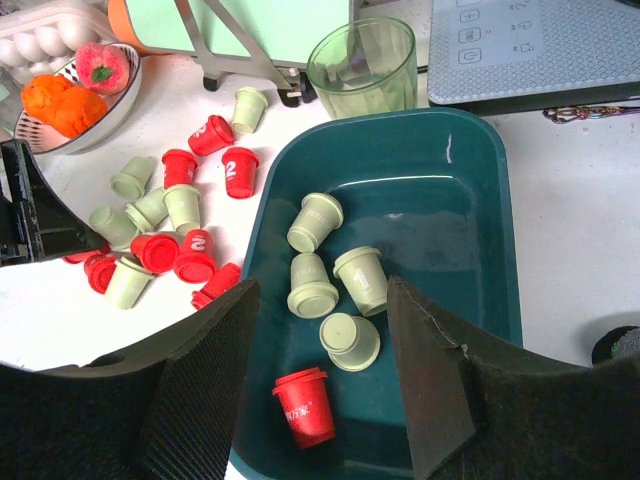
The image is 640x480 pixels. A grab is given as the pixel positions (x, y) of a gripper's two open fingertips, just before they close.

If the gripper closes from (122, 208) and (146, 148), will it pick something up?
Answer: Yes

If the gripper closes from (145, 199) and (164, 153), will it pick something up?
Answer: No

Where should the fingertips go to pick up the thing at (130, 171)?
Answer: [[126, 200], [146, 155]]

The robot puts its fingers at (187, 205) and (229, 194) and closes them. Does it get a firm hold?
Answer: No

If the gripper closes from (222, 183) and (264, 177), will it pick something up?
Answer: Yes

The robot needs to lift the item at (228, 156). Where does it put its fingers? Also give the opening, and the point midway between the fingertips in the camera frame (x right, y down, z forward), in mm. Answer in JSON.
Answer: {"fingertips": [[221, 184], [266, 175]], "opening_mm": 50, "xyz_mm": [-78, -61, 385]}

